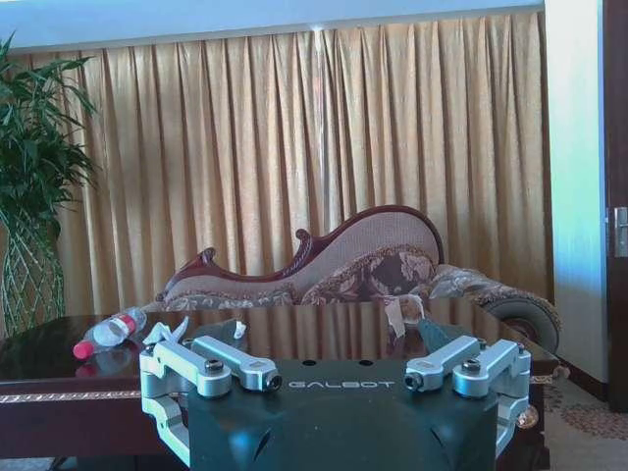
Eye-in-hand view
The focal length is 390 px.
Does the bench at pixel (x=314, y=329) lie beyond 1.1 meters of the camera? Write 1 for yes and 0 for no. 0
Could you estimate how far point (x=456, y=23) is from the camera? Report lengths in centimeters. The depth is 270.3 centimeters.
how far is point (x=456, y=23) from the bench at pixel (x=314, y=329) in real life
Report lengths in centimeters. Approximately 273.7 centimeters.
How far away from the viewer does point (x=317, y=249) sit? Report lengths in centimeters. The camera is 228.8 centimeters from point (x=317, y=249).
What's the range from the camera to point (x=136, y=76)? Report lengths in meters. 2.773 meters, roughly.
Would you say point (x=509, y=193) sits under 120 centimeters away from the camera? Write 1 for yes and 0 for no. 0
